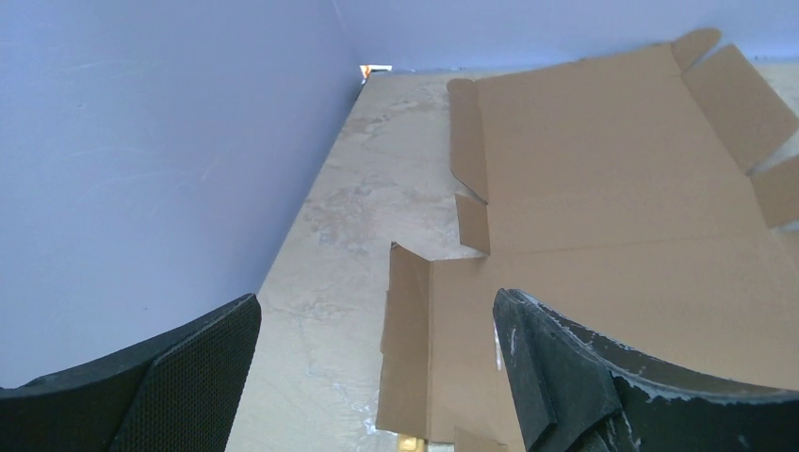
Query: which way to nudge the arm for the cardboard at 620,216, left or right
Result: right
Query: Looking down the gripper's axis, how far ahead of the tips is the cardboard at 620,216?
Result: 20.7 cm
